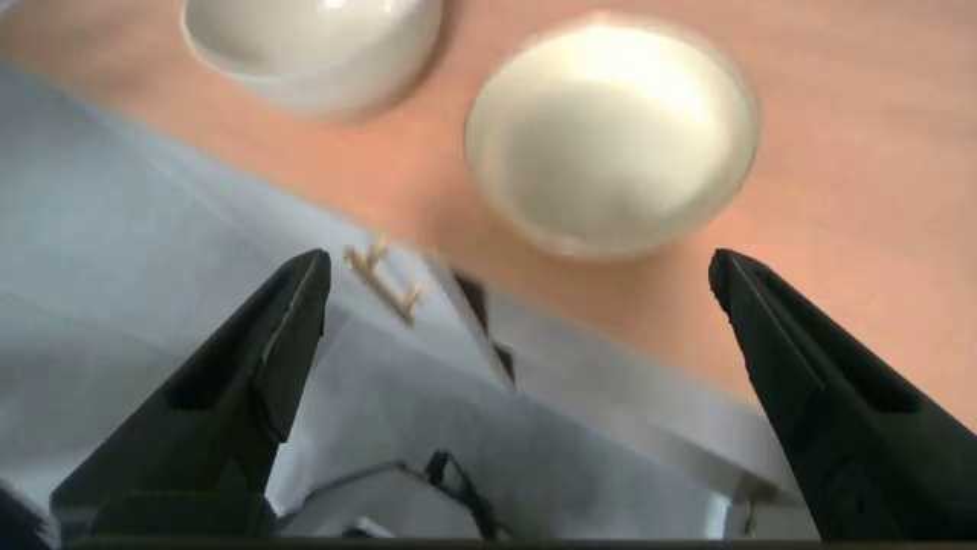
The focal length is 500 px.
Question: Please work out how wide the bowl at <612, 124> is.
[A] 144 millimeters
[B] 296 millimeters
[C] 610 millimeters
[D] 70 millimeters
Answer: A

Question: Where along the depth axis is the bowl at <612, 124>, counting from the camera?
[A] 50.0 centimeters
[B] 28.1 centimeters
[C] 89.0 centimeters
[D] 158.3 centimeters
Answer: B

